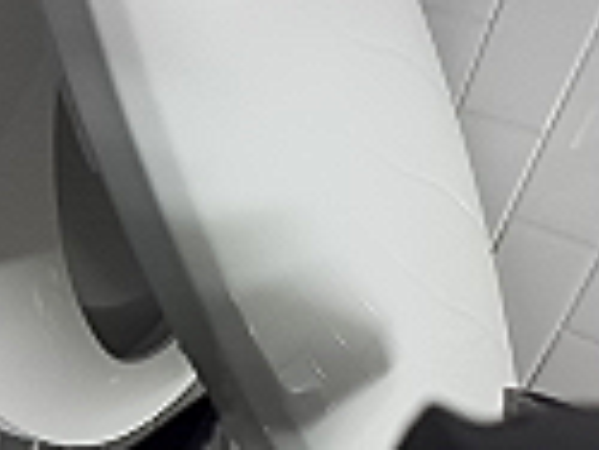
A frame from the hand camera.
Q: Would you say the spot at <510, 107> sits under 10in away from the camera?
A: No.
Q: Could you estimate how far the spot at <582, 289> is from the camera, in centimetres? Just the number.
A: 42.8
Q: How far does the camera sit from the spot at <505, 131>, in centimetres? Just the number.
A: 43.0
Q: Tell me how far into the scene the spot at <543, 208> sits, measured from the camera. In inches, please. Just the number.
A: 17.2
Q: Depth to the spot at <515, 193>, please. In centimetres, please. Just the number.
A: 44.0
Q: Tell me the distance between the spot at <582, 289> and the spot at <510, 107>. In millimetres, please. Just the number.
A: 193
